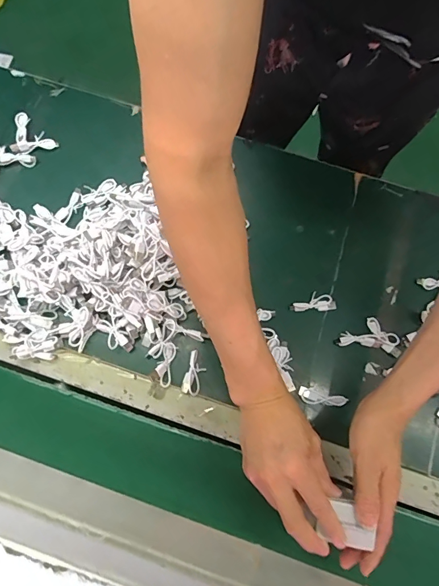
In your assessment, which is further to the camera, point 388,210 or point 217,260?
point 388,210

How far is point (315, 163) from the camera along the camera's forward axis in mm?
635

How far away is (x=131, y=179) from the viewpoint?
61.2cm

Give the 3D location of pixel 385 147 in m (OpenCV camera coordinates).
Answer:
(0.296, -0.258, 0.713)

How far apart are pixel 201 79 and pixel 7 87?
1.856 ft

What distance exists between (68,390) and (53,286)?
0.475 feet

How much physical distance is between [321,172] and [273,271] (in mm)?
186

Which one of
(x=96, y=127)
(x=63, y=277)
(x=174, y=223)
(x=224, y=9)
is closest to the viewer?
(x=224, y=9)

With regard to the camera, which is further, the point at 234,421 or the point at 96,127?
the point at 96,127

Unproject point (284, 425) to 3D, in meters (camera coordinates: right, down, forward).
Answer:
(0.066, 0.135, 0.410)

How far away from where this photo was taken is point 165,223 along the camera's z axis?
0.34m

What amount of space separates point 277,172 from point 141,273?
27.2 cm

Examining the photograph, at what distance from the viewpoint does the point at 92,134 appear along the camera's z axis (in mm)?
645

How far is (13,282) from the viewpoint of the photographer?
54.5cm

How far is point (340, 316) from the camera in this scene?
1.860 feet

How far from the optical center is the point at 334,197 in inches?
24.63

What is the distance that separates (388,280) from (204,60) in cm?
43.7

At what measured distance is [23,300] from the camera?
554 millimetres

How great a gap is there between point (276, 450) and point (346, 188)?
0.42 m

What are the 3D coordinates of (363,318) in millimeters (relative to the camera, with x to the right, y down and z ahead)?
(203, 36, 566)

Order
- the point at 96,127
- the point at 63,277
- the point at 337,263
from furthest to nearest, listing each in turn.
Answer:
the point at 96,127 → the point at 337,263 → the point at 63,277

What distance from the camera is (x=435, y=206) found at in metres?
0.62

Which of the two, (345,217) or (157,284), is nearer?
(157,284)
